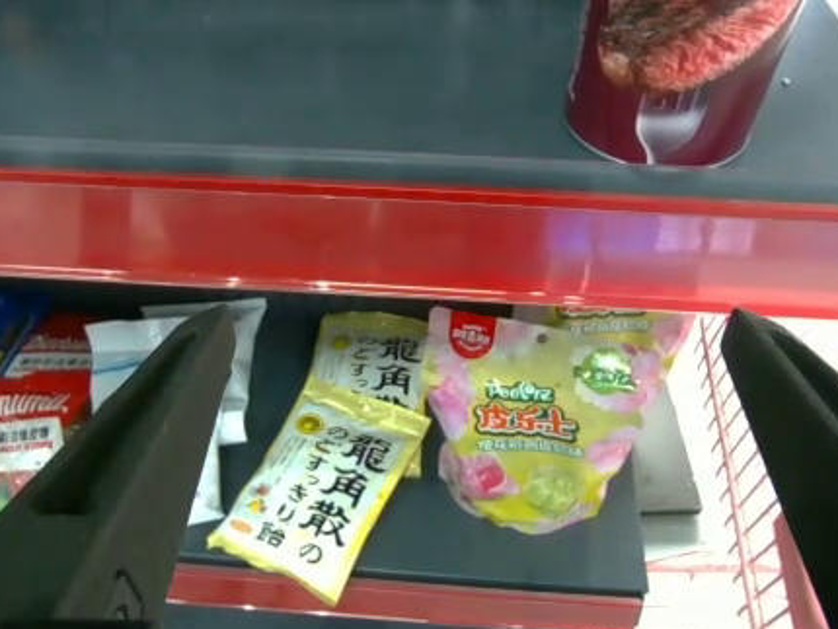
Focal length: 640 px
> What's the overall length of the yellow bag at pixel (304,513)? I need it in cm. Round it.
My estimate is 18 cm.
> Which of the maroon can and the yellow bag at pixel (304,513) is the camera farther from?
My answer is the yellow bag.
